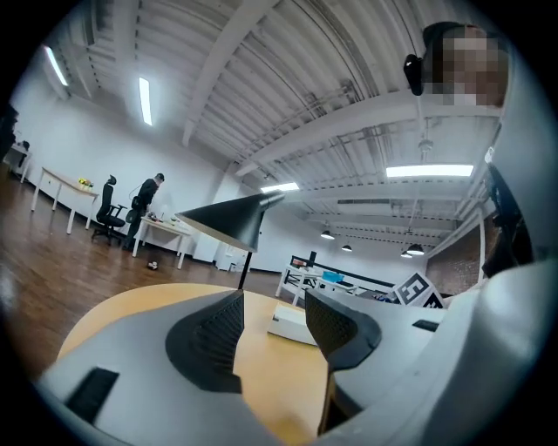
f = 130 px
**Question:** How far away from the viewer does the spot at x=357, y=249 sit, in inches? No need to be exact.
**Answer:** 191 inches

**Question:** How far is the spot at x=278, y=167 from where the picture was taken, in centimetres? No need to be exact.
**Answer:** 323 centimetres

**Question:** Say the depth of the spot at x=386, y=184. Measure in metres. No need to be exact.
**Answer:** 2.28 metres

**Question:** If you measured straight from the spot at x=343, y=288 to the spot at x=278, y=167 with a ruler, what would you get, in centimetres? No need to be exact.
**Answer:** 299 centimetres

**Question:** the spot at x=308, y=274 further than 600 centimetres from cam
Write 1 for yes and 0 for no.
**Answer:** 0

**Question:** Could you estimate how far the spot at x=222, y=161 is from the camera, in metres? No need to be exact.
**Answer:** 3.36 metres

